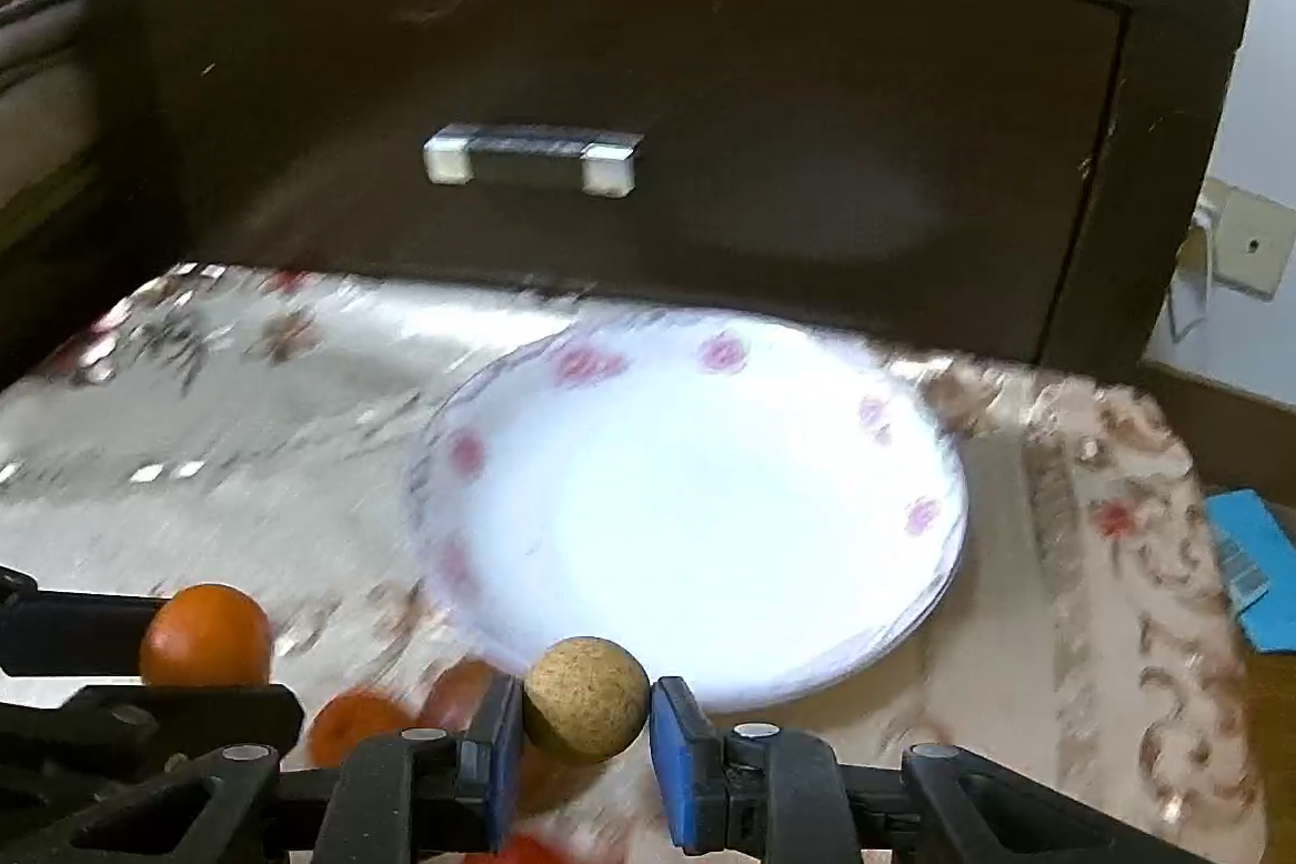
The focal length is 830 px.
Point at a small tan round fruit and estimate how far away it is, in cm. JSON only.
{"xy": [585, 710], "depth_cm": 13.5}
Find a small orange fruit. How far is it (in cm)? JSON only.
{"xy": [209, 634], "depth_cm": 15.8}
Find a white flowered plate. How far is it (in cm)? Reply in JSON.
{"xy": [721, 493], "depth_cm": 29.5}
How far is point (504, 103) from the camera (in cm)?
32.3
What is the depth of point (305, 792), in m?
0.08
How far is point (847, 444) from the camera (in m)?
0.29
